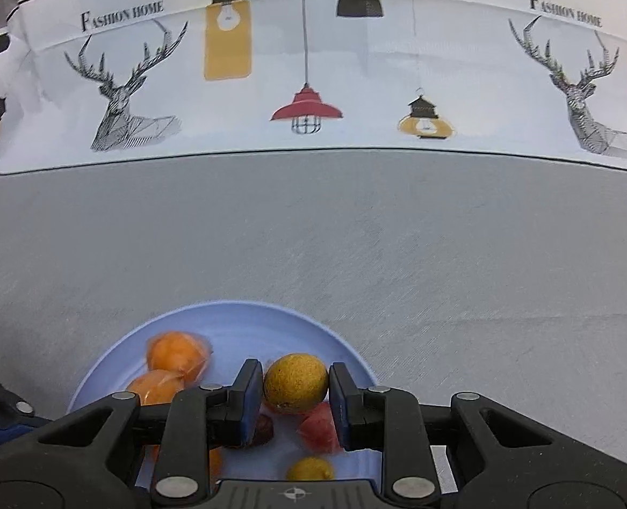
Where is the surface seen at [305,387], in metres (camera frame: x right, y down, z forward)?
(-0.003, 0.046, 0.136)

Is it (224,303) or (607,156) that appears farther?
(607,156)

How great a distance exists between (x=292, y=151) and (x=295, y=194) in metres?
0.070

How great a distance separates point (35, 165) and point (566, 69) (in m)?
0.722

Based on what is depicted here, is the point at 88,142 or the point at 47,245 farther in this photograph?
the point at 88,142

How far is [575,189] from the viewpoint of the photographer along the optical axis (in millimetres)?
363

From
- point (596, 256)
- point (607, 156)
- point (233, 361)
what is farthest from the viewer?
point (607, 156)

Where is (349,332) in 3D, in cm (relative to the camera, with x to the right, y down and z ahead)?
(2.5, 5.3, 26.9)

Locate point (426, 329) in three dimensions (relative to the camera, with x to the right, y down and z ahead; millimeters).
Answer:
(78, 51, 268)

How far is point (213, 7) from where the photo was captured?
0.441m

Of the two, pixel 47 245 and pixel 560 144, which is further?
pixel 560 144

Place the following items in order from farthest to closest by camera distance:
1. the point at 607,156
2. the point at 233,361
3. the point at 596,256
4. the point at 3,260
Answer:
the point at 607,156 → the point at 3,260 → the point at 596,256 → the point at 233,361

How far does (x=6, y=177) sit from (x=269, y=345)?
44.8 centimetres

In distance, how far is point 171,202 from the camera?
0.370m

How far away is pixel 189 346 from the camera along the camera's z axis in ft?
0.745

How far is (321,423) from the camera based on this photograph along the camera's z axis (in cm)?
19.8

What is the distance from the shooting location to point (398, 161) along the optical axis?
394 millimetres

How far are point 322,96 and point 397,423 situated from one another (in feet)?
1.424

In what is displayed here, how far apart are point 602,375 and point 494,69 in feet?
1.258

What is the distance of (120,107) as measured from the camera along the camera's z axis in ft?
1.548

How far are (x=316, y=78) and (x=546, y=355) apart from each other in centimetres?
38.7

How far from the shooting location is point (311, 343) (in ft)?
0.802

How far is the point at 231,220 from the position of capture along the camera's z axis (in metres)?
0.349
